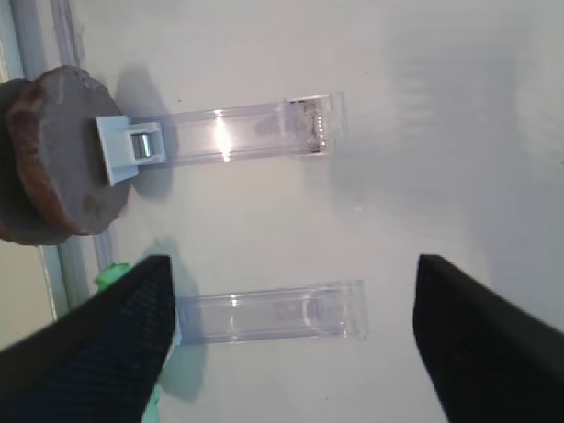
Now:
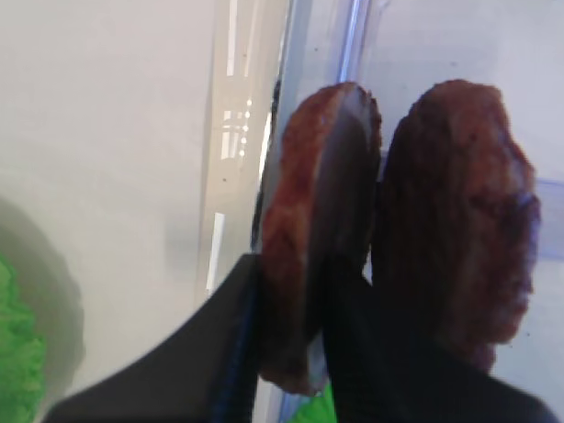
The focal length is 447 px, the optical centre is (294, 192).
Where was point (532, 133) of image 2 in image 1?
[197, 82]
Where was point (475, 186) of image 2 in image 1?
[11, 114]
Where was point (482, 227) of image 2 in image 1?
[13, 130]
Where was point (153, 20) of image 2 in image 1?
out of view
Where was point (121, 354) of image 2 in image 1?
[4, 279]
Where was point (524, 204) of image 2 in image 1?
[23, 115]
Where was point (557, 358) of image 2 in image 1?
[274, 225]
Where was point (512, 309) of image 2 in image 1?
[34, 164]
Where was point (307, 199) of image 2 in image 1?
out of view
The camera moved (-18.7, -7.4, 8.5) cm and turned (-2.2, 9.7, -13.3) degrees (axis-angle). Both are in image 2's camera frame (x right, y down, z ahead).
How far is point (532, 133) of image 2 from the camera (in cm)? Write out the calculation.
In image 1: (197, 82)
Lens distortion: small
With the camera's turn undone = (197, 82) rotated by (2.2, -9.7, 13.3) degrees = (145, 28)
Shift in x = 145 - 532 = -387 px
Pixels from centre = 145 - 294 = -149 px
Depth = (focal length * move right - pixels from centre * move ahead) / shift = (447 * (-18.7) - (-149) * 8.5) / (-387) = (-8358.9 - (-1266.5)) / (-387) = -7092.4 / (-387) = 18.3 cm
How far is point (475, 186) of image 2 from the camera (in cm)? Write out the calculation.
In image 1: (11, 114)
Lens distortion: small
With the camera's turn undone = (11, 114) rotated by (2.2, -9.7, 13.3) degrees = (-79, 3)
Shift in x = -79 - 475 = -554 px
Pixels from centre = -79 - 294 = -373 px
Depth = (focal length * move right - pixels from centre * move ahead) / shift = (447 * (-18.7) - (-373) * 8.5) / (-554) = (-8358.9 - (-3170.5)) / (-554) = -5188.4 / (-554) = 9.4 cm
